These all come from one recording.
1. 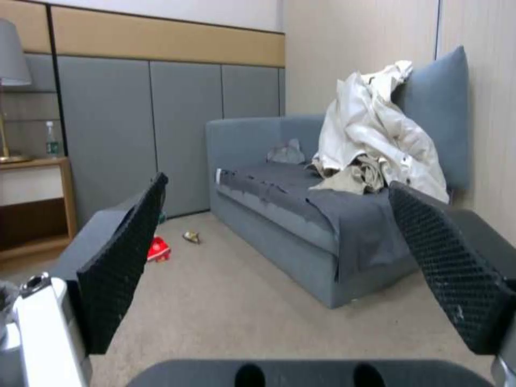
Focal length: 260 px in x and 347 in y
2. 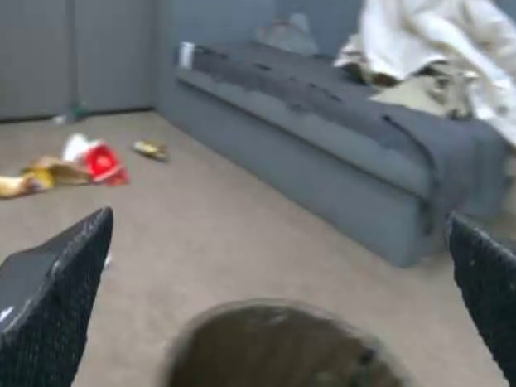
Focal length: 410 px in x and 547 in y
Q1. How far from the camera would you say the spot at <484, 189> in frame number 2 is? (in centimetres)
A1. It's roughly 113.9 centimetres from the lens.

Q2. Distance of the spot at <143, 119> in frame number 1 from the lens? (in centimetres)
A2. Roughly 168.4 centimetres from the viewpoint.

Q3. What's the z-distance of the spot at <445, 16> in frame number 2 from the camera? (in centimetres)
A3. Estimated at 131.3 centimetres.

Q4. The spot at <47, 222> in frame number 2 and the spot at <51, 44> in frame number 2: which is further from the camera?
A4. The spot at <51, 44> in frame number 2, it's more distant.

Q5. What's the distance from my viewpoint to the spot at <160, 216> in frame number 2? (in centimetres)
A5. Roughly 112.7 centimetres.

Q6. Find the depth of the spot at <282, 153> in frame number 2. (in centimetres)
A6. Depth: 132.7 centimetres.

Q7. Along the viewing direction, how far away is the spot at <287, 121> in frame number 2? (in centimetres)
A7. That's 127.4 centimetres.

